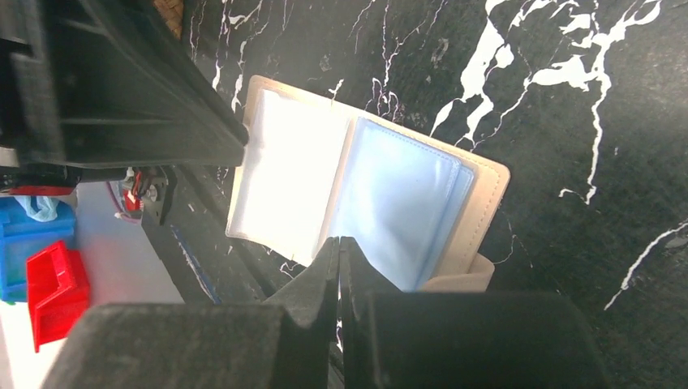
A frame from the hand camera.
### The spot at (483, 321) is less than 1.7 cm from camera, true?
no

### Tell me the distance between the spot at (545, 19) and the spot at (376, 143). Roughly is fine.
9 cm

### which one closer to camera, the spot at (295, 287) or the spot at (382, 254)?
the spot at (295, 287)

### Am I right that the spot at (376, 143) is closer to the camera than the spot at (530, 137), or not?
no

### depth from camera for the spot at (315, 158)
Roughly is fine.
21 cm

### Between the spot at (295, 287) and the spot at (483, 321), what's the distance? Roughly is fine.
6 cm

